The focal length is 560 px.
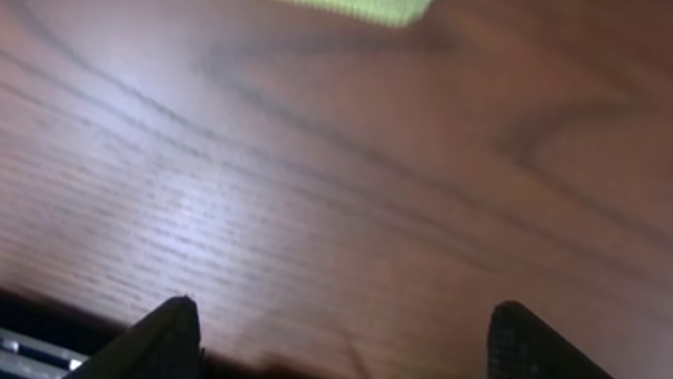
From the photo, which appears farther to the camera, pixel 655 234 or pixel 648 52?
pixel 655 234

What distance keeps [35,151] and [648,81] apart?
0.284 m

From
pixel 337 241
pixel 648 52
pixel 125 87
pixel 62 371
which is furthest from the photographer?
pixel 62 371

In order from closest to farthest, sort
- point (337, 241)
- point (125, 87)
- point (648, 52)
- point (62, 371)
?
point (648, 52)
point (125, 87)
point (337, 241)
point (62, 371)

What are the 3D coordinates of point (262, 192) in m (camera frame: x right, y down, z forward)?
(-0.035, 0.001, 0.268)

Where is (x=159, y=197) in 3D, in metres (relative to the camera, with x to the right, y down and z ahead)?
(-0.086, 0.003, 0.273)

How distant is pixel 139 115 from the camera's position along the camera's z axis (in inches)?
10.10

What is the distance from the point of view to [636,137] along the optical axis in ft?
0.802

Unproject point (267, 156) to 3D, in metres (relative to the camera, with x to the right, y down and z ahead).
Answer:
(-0.032, -0.016, 0.260)

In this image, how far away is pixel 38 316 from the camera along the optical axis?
304 mm

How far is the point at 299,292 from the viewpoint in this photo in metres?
0.289

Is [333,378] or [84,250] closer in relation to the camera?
[84,250]

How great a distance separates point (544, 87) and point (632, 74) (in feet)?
0.124

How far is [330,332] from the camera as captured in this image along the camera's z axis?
11.71 inches

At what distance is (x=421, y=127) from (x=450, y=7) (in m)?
0.054

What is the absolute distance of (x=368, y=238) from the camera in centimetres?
27.4

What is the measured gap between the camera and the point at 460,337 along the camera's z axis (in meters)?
0.293

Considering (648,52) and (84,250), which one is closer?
(648,52)

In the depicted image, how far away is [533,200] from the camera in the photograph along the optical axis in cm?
26.0

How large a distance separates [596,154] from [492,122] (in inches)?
1.97

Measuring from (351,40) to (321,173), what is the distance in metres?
0.064

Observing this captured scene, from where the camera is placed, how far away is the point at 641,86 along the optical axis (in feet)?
0.772

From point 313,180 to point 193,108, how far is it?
2.54 inches
